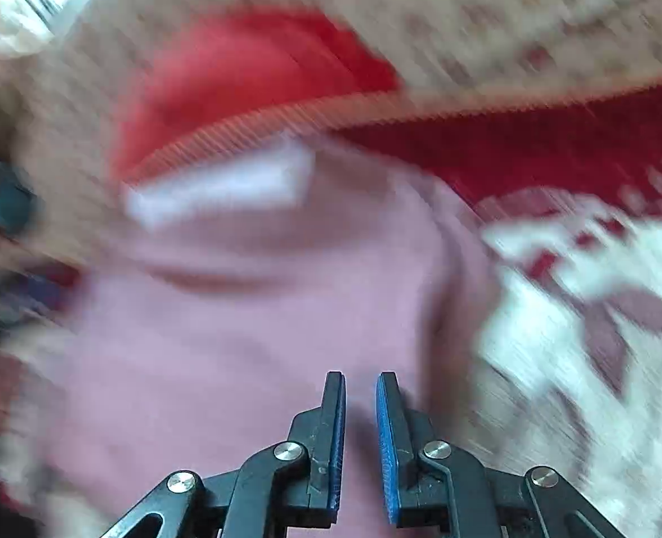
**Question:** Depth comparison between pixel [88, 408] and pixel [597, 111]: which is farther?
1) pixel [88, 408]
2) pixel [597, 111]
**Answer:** 1

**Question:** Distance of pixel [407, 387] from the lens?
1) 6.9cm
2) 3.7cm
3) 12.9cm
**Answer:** 3

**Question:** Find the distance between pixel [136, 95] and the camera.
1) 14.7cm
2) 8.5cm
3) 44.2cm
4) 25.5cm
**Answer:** 3

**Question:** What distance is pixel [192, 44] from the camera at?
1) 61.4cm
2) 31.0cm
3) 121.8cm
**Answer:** 2

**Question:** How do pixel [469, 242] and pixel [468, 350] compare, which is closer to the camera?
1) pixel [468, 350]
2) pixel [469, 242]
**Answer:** 1

